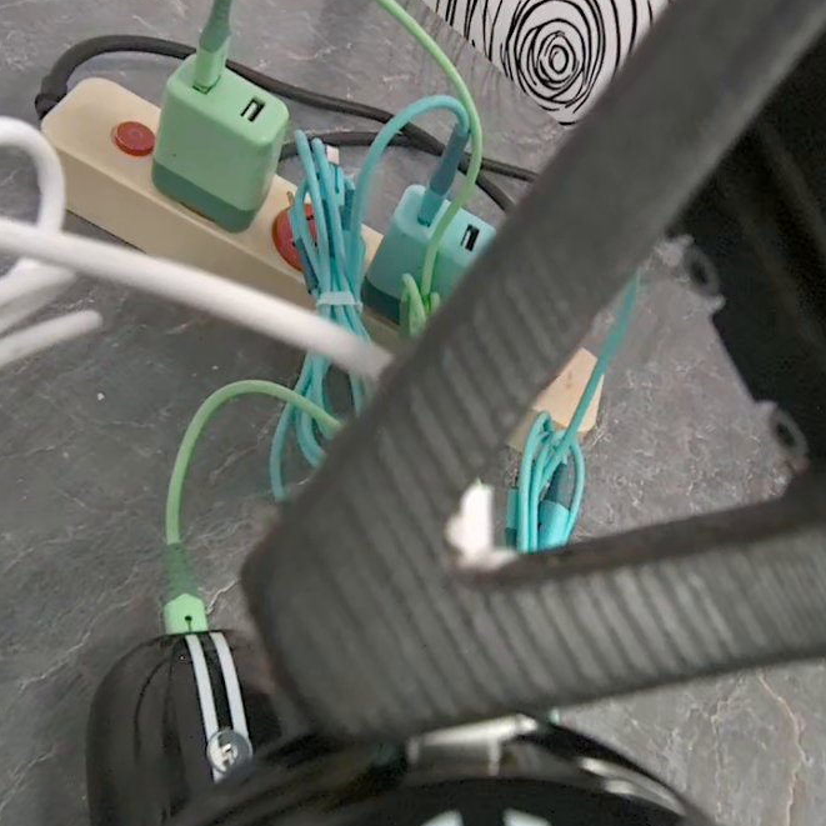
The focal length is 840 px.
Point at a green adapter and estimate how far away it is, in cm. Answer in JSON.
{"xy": [226, 125], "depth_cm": 29.7}
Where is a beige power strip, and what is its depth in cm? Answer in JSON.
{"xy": [110, 178], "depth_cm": 32.7}
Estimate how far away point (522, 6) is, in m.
0.733
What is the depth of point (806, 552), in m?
0.064
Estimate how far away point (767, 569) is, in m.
0.064
